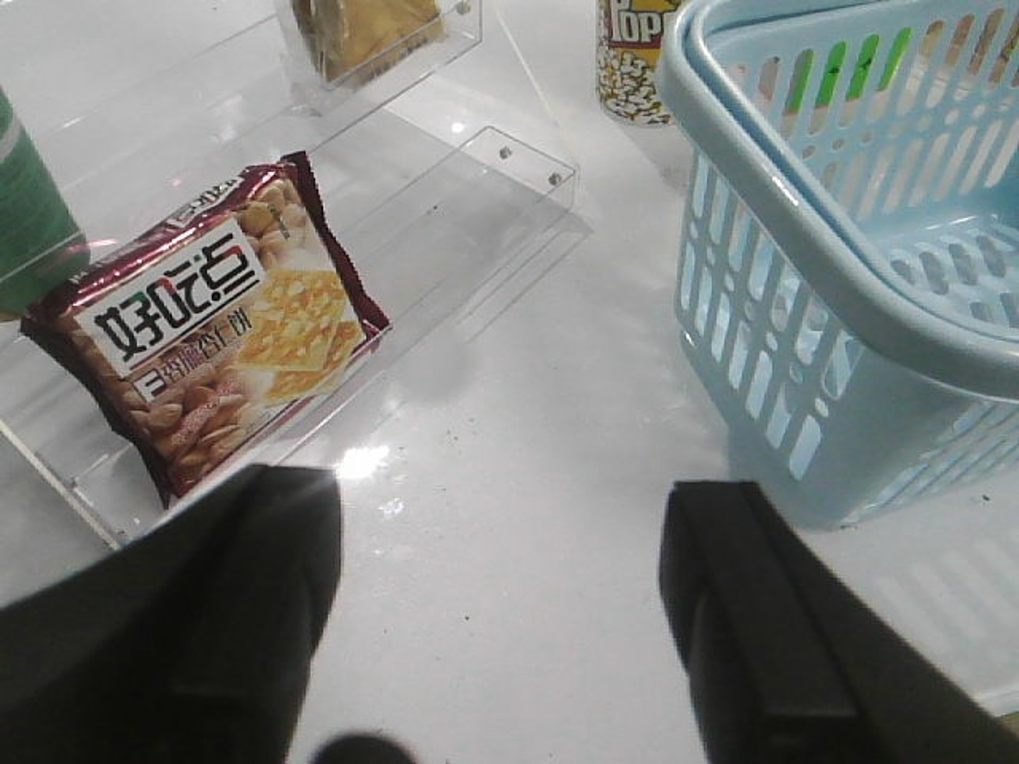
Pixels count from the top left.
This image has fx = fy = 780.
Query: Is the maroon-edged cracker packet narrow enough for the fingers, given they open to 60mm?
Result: No
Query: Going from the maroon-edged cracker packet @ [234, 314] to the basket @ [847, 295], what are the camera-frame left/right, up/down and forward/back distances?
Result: 241mm to the right, 1mm up, 116mm back
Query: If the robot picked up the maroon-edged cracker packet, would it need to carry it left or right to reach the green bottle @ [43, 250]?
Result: Left
